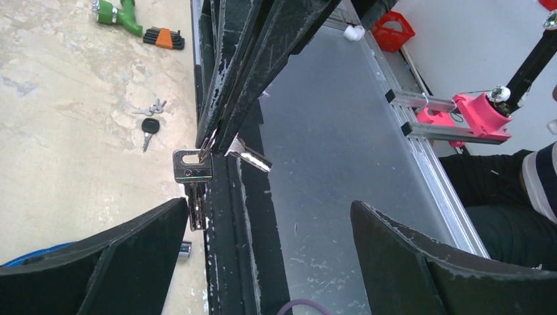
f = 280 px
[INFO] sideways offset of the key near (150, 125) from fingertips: 20.9 cm to the left
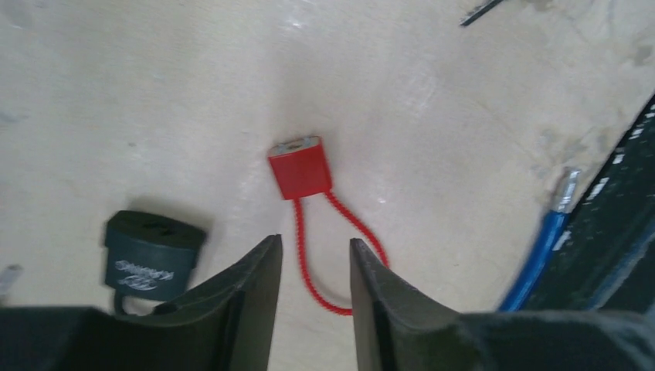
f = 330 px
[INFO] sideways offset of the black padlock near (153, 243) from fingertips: 9.9 cm to the left
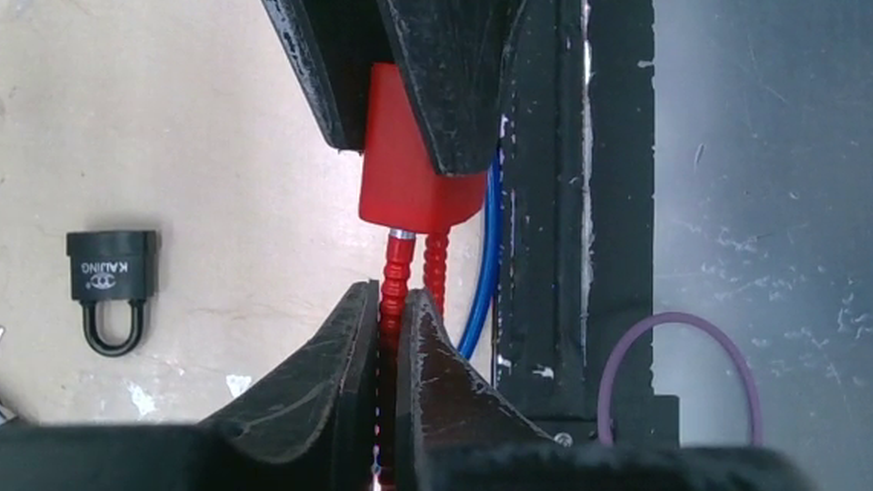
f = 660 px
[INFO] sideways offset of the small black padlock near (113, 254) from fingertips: 20.6 cm to the left
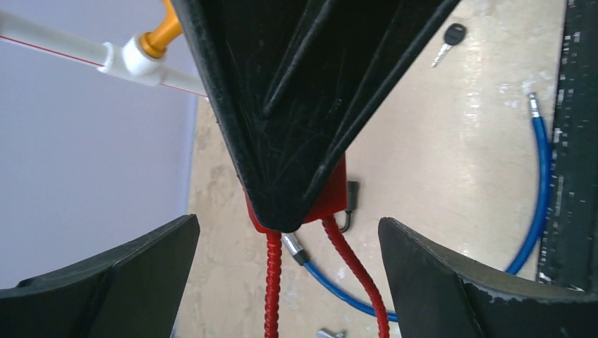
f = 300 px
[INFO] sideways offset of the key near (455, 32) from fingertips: 22.3 cm to the right
